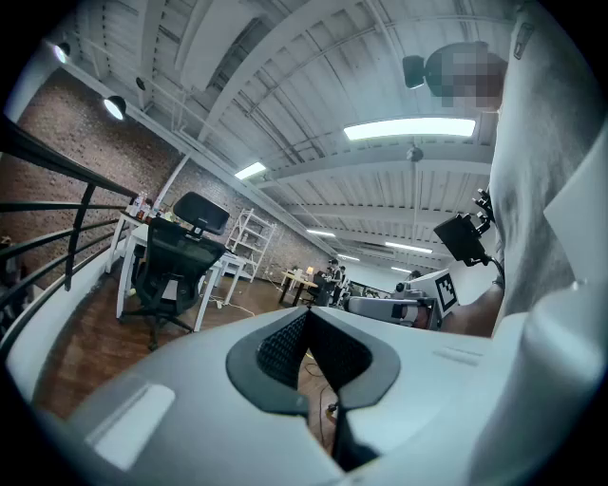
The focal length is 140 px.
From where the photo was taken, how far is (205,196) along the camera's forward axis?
3364mm

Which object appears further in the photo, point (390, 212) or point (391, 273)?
point (391, 273)

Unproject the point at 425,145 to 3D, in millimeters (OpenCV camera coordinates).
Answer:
(1544, -1218, 1318)

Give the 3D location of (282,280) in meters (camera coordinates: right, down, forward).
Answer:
(-0.981, 1.767, 6.031)

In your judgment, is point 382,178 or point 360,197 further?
point 360,197

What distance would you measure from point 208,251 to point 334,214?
3551mm

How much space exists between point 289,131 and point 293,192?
211.8 cm

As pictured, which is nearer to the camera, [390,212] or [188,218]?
[188,218]

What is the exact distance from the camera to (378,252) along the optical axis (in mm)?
4768

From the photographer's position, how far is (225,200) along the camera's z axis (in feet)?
12.48

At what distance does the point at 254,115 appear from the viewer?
192.1 cm

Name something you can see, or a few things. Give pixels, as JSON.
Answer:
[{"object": "chair", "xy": [166, 267]}]

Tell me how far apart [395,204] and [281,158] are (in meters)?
2.73

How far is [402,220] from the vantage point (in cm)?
282.7

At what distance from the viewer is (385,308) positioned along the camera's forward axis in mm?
182

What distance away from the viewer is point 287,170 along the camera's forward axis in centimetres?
306.9

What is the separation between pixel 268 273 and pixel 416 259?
5.52 metres

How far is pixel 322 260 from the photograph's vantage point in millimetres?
6725
